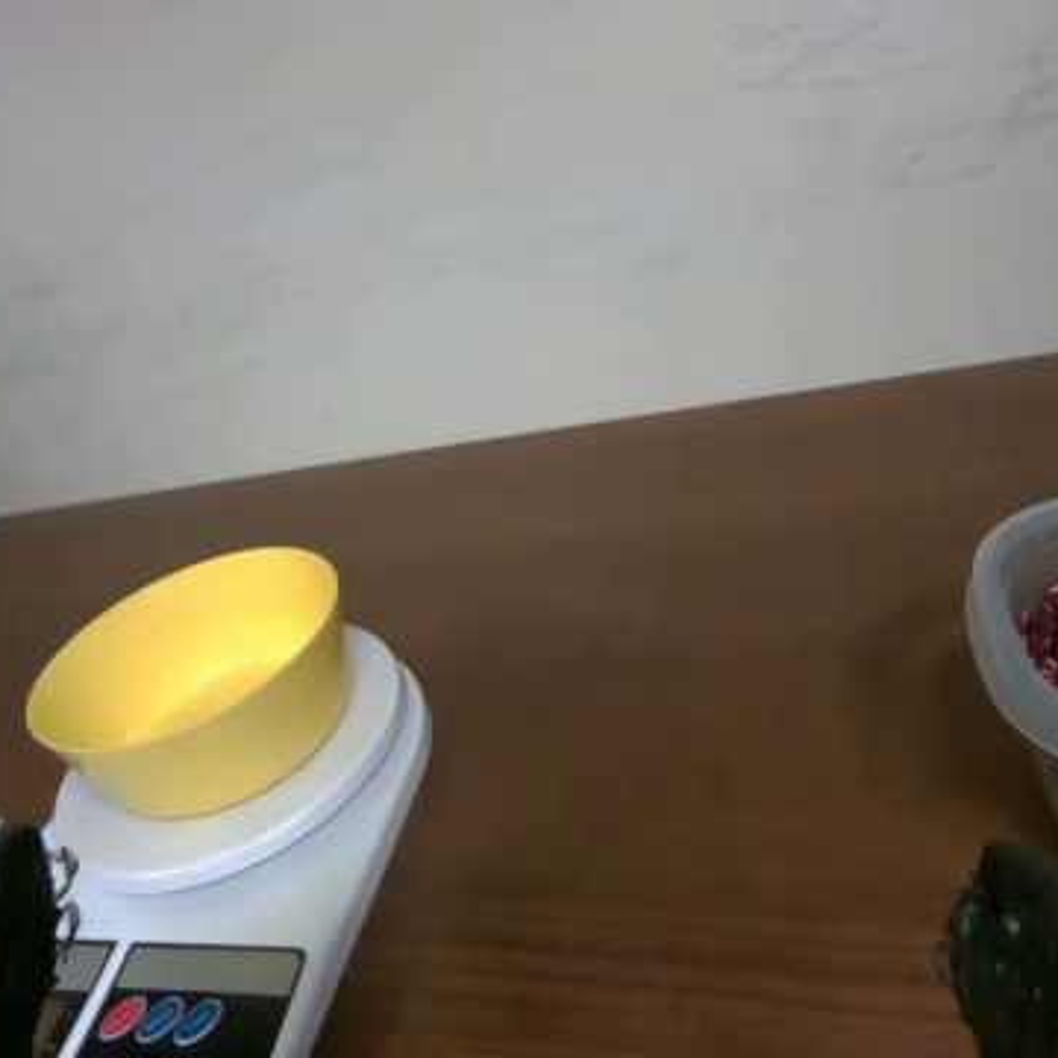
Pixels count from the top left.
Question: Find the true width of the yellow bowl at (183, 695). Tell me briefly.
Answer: Probably around 100 millimeters.

